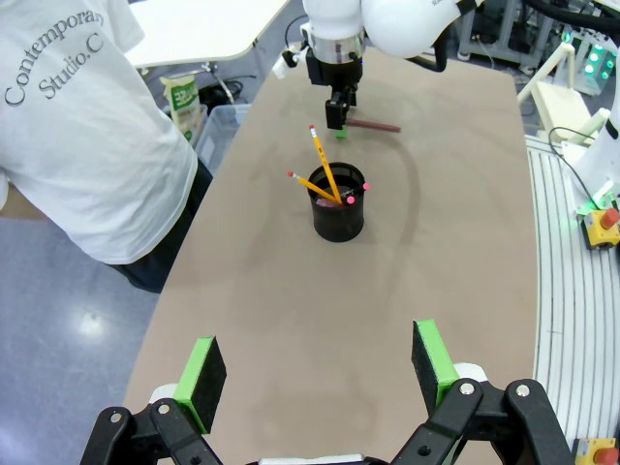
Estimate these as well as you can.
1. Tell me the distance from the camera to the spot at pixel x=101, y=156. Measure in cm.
51.6 cm
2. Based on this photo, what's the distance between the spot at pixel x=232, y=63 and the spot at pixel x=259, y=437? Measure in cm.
263.8 cm
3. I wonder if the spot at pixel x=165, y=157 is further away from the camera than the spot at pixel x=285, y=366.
Yes
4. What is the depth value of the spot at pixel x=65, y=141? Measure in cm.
44.6 cm
